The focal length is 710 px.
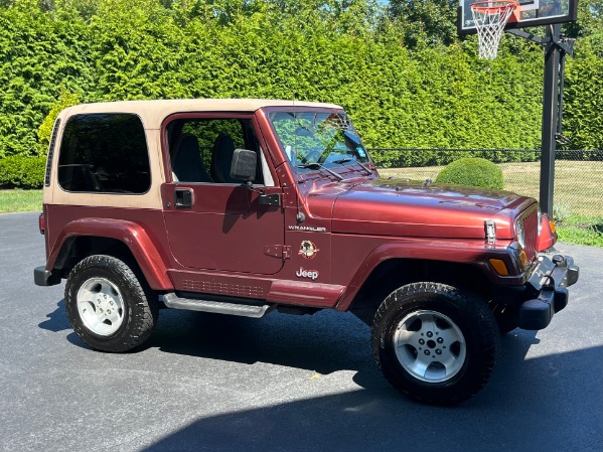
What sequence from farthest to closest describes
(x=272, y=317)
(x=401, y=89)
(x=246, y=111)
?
(x=401, y=89), (x=272, y=317), (x=246, y=111)

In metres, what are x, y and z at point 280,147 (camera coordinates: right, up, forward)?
(-0.16, 0.58, 5.21)

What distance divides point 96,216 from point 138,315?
2.96 feet

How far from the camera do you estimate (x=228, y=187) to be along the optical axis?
5320 millimetres

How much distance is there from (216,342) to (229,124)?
6.38ft

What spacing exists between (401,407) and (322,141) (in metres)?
2.23

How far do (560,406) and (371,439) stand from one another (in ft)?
4.51

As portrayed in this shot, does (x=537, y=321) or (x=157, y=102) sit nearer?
(x=537, y=321)

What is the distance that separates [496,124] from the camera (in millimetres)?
27396

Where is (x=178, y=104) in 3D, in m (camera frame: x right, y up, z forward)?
(-0.97, 0.96, 5.62)

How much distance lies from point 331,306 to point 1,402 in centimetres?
237

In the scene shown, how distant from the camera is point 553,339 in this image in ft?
20.2

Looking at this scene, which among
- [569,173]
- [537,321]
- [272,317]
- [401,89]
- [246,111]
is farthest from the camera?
[401,89]

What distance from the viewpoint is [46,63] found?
17683mm

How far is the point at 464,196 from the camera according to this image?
5153 mm

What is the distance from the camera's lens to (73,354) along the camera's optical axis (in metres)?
5.91

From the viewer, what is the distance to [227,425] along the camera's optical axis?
4.45 m

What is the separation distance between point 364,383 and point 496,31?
820 centimetres

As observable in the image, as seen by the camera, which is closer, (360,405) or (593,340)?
(360,405)

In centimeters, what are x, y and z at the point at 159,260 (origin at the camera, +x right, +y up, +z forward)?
(-113, -27, 564)

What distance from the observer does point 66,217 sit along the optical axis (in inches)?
238

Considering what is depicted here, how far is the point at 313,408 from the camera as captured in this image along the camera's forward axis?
4719 mm

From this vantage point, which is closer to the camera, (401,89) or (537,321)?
(537,321)
